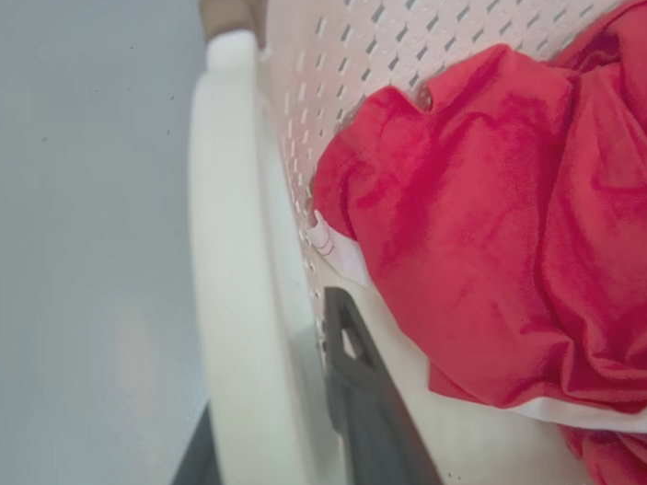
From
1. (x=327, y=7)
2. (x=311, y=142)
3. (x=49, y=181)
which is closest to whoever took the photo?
(x=327, y=7)

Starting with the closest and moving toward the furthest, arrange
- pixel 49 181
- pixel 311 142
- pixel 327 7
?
pixel 327 7 → pixel 311 142 → pixel 49 181

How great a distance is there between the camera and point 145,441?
14.18 inches

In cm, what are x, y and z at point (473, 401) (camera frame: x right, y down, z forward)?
(5.7, 6.1, 17.3)

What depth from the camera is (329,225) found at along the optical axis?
173mm

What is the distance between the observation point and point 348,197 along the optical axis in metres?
0.169

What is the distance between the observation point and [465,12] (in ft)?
0.521

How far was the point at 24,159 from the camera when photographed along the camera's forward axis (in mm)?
371

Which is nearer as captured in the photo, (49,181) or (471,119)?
(471,119)

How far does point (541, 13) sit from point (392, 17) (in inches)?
2.56

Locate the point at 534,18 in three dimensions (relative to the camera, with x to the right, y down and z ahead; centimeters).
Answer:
(8.1, -8.6, 17.0)

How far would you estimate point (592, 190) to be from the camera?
0.168 meters

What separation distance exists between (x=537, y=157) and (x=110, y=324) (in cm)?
33.7

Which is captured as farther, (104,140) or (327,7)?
(104,140)

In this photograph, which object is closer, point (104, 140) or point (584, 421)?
point (584, 421)

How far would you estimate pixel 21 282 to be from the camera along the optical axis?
1.184 ft

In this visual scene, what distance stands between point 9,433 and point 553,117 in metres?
0.433

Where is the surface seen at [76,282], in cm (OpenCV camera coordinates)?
(-20.6, 3.3, 36.6)

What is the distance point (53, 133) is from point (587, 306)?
0.408 metres

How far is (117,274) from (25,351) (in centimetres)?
9.5

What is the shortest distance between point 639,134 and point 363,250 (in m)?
0.110

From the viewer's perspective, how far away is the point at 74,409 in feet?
1.166

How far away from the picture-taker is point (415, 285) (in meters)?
0.166
